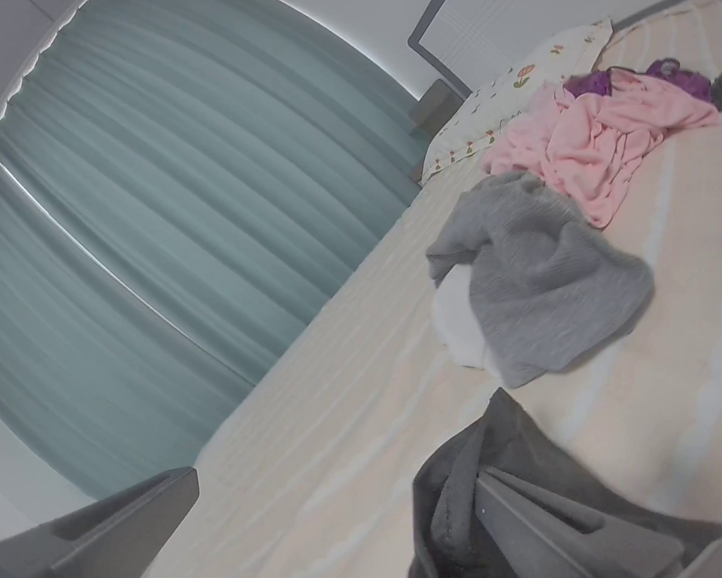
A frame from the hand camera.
I'm checking: the surface at column 425, row 182 further than 19 in from the camera? (Y/N)
Answer: Y
How distant is the surface at column 425, row 182 from the surface at column 226, row 521?
Answer: 48.2 in
Depth estimate for the surface at column 226, row 521, please.
Answer: 14.3 in
Give the depth of the surface at column 278, row 267 relative to the camera.
Answer: 51.3 in
distance from camera to the surface at column 215, row 125?
Answer: 46.0 in
